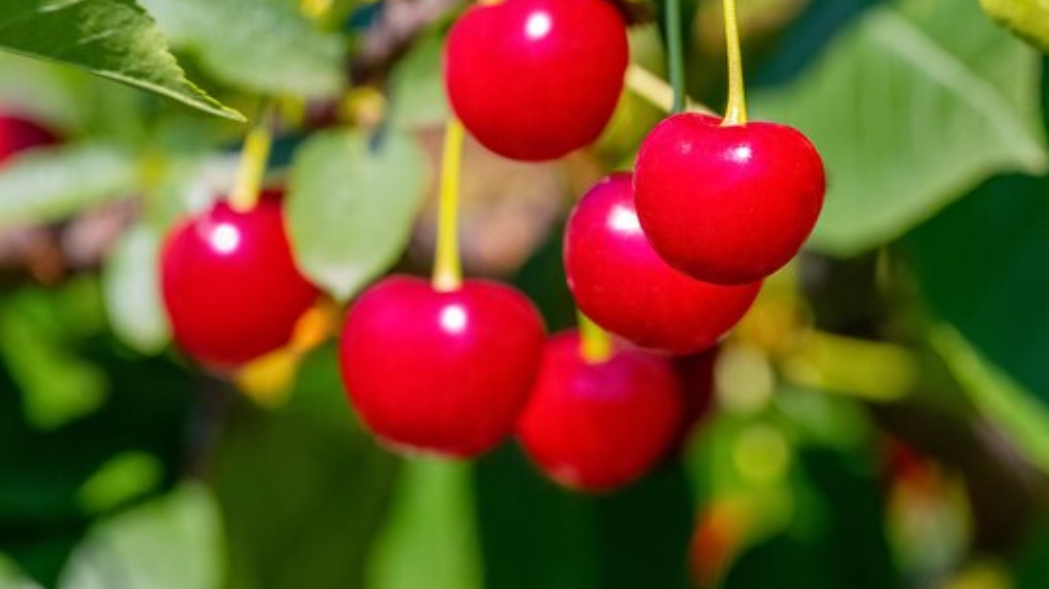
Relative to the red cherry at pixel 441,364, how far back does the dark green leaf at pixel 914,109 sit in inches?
2.7

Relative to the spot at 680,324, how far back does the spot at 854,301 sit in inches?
7.9

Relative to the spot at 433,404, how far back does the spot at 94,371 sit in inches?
4.6

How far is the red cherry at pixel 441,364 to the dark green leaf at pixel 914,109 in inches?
3.7

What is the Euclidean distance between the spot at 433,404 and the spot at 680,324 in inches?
1.9

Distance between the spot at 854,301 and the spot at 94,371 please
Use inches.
5.2

